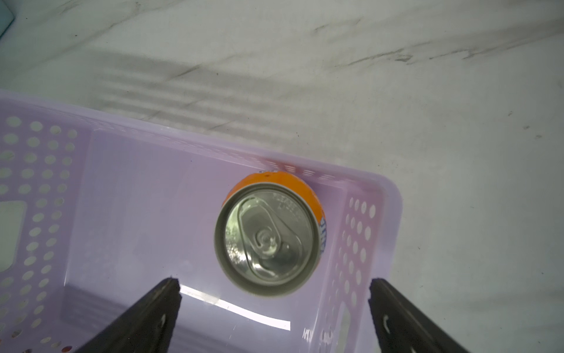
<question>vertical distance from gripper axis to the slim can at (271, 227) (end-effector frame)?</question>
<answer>up: 2.2 cm</answer>
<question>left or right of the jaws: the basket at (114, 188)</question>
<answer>left</answer>
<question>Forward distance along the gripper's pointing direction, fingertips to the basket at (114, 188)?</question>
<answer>14.5 cm</answer>
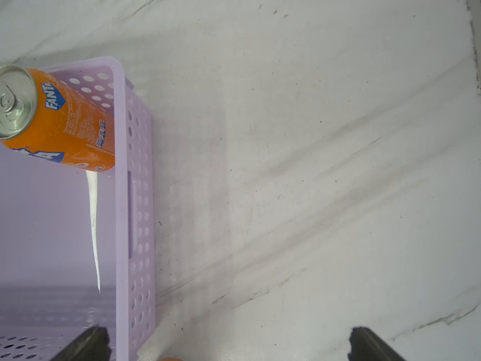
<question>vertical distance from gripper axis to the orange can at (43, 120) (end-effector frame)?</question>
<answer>up: 5.1 cm</answer>
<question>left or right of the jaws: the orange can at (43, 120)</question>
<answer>left</answer>
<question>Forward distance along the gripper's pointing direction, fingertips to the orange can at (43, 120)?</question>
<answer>13.5 cm</answer>
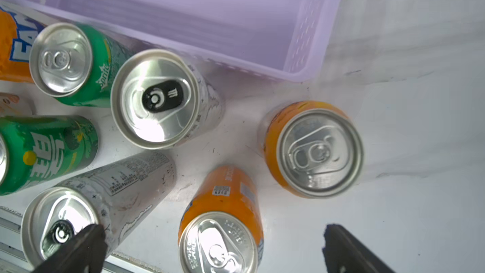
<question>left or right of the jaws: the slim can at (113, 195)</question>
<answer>left</answer>
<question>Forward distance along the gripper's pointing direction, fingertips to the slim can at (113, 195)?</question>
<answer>4.9 cm</answer>
